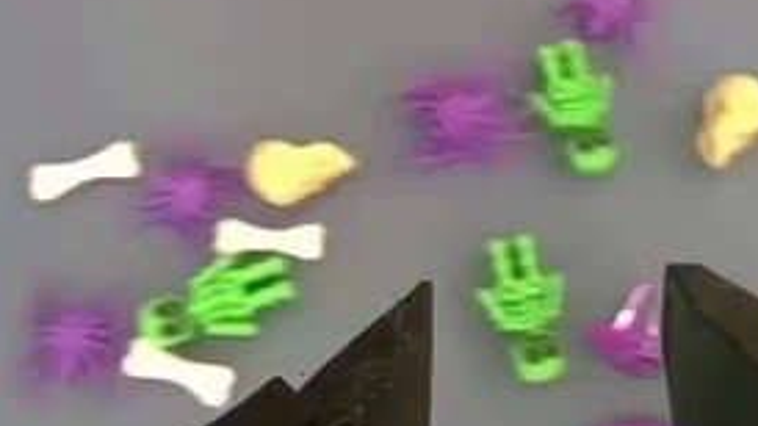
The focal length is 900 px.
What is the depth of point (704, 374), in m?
0.090
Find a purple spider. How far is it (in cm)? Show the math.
Location: (607, 1)
Opposite edges: (563, 0), (648, 12)
Size in the image = √((648 − 563)² + (12 − 0)²) = 86 px
Real size ≈ 2.4 cm
Distance from the camera = focal length × real size ÷ size in the image = 900 × 2.4 ÷ 86 = 25.1 cm
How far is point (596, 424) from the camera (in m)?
0.214
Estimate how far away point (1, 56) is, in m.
0.226
